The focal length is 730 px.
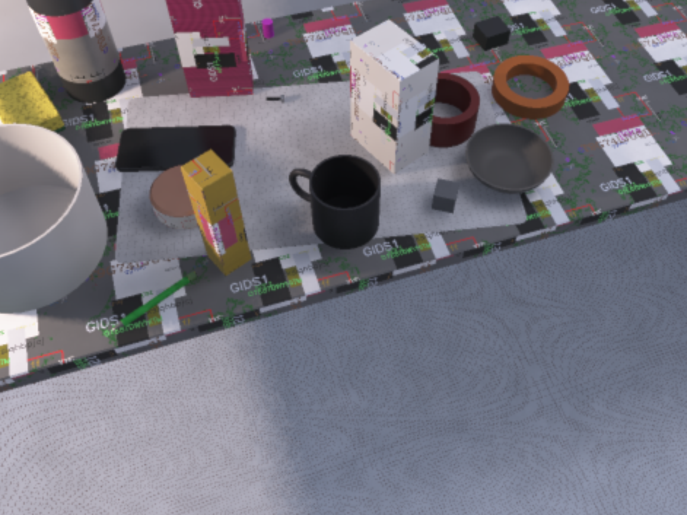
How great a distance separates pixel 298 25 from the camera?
1167mm

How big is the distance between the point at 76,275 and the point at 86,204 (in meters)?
0.088

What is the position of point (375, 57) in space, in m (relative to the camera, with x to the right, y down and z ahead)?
(0.039, -0.241, 0.871)

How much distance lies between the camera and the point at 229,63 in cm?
102.7

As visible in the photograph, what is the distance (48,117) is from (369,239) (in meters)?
0.477

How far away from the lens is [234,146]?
3.334 ft

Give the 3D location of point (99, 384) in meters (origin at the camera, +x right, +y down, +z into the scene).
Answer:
(-0.574, 0.299, 1.776)

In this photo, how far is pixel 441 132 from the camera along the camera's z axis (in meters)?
0.993

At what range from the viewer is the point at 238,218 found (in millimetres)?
843

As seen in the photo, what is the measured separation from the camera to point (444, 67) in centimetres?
110.9

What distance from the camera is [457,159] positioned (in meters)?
1.007

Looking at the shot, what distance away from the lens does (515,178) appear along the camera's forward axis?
982mm

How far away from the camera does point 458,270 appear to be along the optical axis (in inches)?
76.00

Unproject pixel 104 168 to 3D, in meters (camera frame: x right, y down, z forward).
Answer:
(-0.324, -0.122, 1.008)
